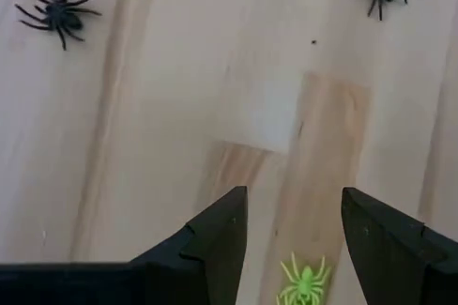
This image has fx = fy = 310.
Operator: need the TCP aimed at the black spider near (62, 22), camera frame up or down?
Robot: up
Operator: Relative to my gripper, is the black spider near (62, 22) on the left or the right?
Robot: left
